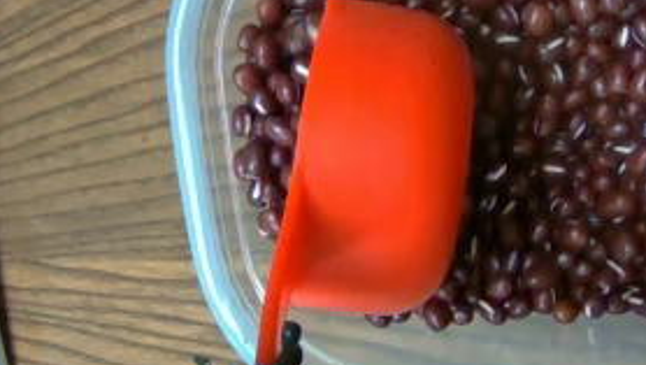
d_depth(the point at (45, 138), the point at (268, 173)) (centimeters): 12.9
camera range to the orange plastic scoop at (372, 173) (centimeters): 13.3
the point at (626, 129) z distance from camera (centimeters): 16.6
